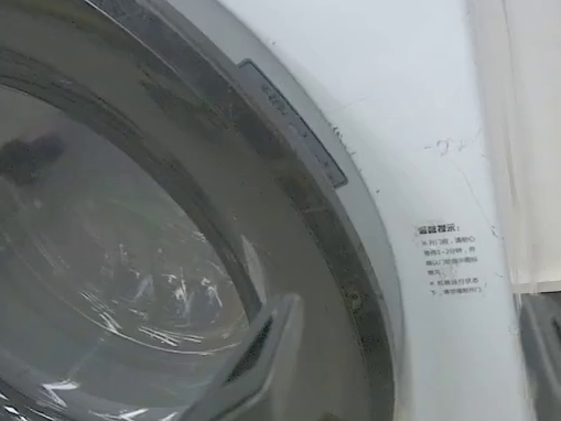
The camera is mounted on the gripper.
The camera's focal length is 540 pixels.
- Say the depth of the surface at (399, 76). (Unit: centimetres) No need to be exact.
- 25 cm
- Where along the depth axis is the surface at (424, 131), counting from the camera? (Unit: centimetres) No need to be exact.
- 25 cm
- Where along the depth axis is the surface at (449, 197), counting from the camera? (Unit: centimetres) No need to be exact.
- 26 cm
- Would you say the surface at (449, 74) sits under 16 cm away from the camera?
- no
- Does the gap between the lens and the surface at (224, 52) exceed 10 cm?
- yes
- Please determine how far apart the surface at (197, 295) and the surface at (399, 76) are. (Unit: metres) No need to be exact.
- 0.24 m
